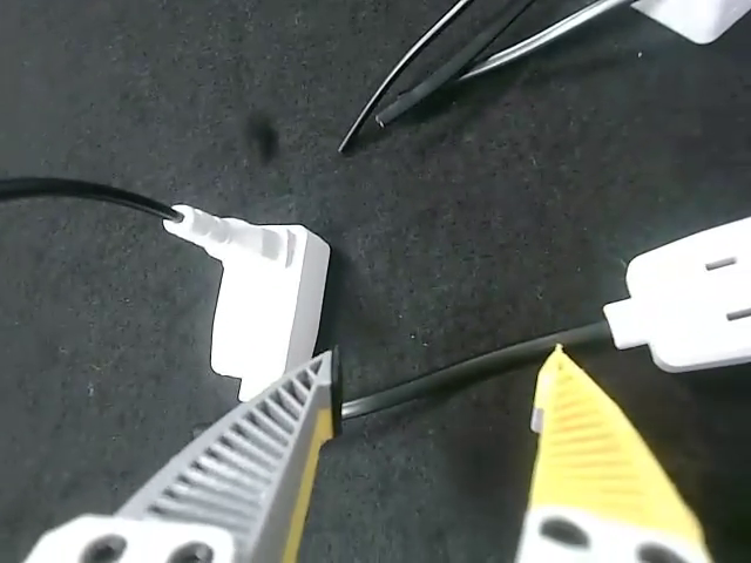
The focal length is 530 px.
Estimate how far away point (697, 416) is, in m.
0.13
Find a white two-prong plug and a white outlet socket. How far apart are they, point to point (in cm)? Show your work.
White two-prong plug: at (266, 306), depth: about 16.1 cm
White outlet socket: at (701, 304), depth: about 11.9 cm
Difference across the image: about 10.4 cm
Depth difference = 16.1 - 11.9 = 4.2 cm
Straight-line distance = sqrt(difference across the image^2 + depth difference^2) = sqrt(10.4^2 + 4.2^2) = 11.2 cm
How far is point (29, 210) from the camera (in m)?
0.24
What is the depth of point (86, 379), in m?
0.20
